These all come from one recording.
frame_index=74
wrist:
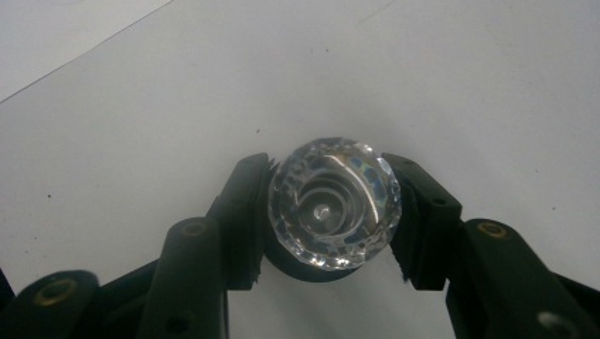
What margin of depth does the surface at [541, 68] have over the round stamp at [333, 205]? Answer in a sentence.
In this image, the surface at [541, 68] is behind the round stamp at [333, 205] by roughly 7.7 cm.
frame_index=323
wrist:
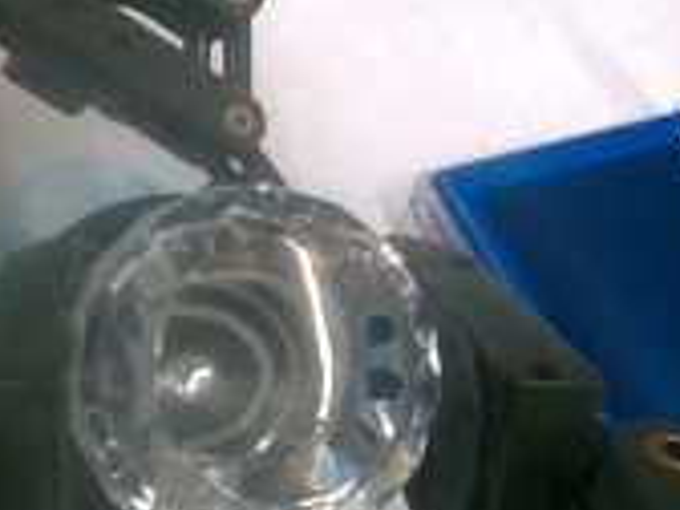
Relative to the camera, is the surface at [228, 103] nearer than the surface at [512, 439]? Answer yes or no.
no
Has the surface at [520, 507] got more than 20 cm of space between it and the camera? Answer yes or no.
no
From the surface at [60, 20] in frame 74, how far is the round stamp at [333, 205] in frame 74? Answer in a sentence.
The straight-line distance between the surface at [60, 20] in frame 74 and the round stamp at [333, 205] in frame 74 is 18.3 cm.
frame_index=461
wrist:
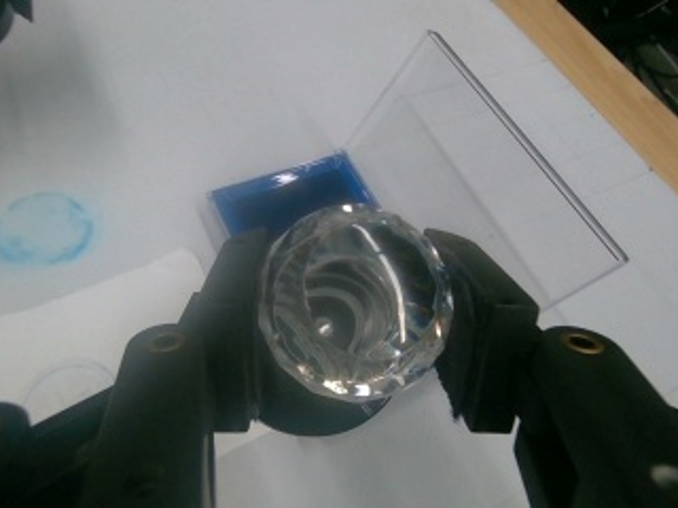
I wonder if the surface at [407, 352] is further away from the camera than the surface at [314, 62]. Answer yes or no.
no
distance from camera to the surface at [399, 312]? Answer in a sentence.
The range from the camera to the surface at [399, 312] is 8.8 cm.
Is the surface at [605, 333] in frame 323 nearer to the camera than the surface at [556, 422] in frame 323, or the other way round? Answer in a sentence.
Between the surface at [605, 333] in frame 323 and the surface at [556, 422] in frame 323, the nearer to the camera turns out to be the surface at [556, 422] in frame 323.
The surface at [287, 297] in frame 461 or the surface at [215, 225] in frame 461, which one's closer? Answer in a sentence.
Of the two, the surface at [215, 225] in frame 461 and the surface at [287, 297] in frame 461, the one nearest the camera is the surface at [287, 297] in frame 461.
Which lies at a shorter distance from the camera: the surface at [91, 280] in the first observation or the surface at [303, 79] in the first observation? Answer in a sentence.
Comparing how far the surface at [91, 280] in the first observation and the surface at [303, 79] in the first observation are from the camera, the nearer is the surface at [91, 280] in the first observation.
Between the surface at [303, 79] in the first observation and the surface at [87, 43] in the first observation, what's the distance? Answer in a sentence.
The real-world distance between the surface at [303, 79] in the first observation and the surface at [87, 43] in the first observation is approximately 11.7 cm.
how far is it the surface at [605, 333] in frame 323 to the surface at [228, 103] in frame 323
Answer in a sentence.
Going straight from the surface at [605, 333] in frame 323 to the surface at [228, 103] in frame 323 covers 12.2 cm.
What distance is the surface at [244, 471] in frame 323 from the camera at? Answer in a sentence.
The distance from the camera to the surface at [244, 471] in frame 323 is 8.3 cm.
